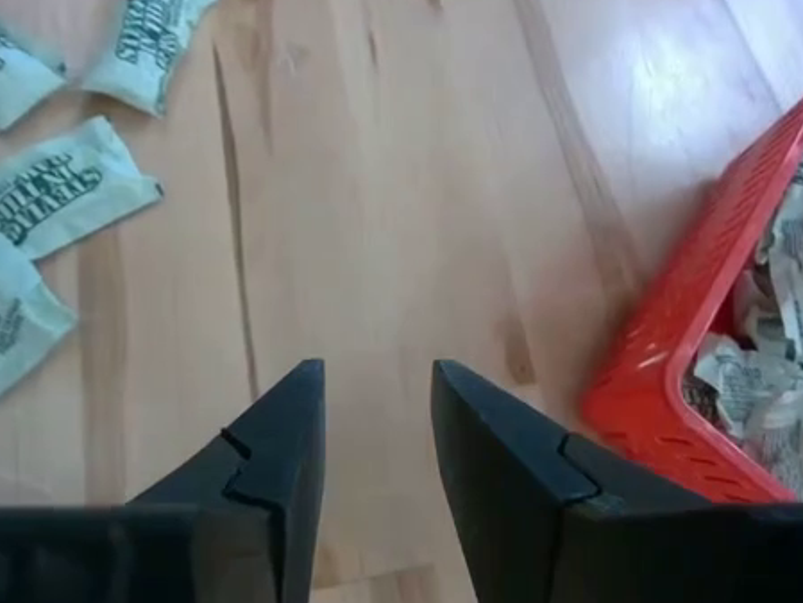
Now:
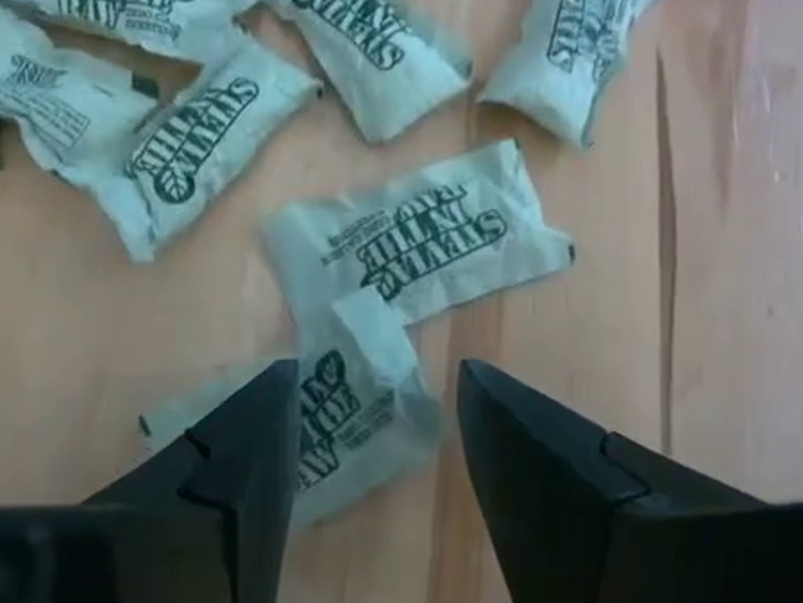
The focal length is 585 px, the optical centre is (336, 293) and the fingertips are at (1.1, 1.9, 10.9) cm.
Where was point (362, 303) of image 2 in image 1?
out of view
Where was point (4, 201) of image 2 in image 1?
out of view
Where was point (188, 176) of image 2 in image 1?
out of view
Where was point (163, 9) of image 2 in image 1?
out of view
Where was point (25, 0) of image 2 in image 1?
out of view
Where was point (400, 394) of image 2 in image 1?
[27, 301]
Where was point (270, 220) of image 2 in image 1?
out of view
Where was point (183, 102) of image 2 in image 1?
out of view
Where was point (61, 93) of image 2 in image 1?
out of view
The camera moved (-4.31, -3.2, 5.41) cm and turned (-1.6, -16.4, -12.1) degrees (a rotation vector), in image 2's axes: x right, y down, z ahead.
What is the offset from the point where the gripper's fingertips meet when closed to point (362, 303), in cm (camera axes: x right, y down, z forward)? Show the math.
Match in image 1: out of view, so can't triangulate
Estimated depth ≈ 11.2 cm
Right of the camera = (x - centre x) · depth / focal length = (362 - 336) · 11.2 / 585 = 0.5 cm
Down from the camera = (y - centre y) · depth / focal length = (303 - 293) · 11.2 / 585 = 0.2 cm
Offset = (right, down, depth) - fingertips = (0.5, 0.2, 11.2) - (1.1, 1.9, 10.9) = (-0.6, -1.7, 0.3) cm
Between the fingers? maybe
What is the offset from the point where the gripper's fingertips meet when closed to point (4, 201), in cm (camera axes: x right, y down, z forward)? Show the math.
Match in image 1: out of view, so can't triangulate
Estimated depth ≈ 12.6 cm
Right of the camera = (x - centre x) · depth / focal length = (4 - 336) · 12.6 / 585 = -7.2 cm
Down from the camera = (y - centre y) · depth / focal length = (201 - 293) · 12.6 / 585 = -2.0 cm
Offset = (right, down, depth) - fingertips = (-7.2, -2.0, 12.6) - (1.1, 1.9, 10.9) = (-8.3, -3.9, 1.7) cm
Between the fingers? no
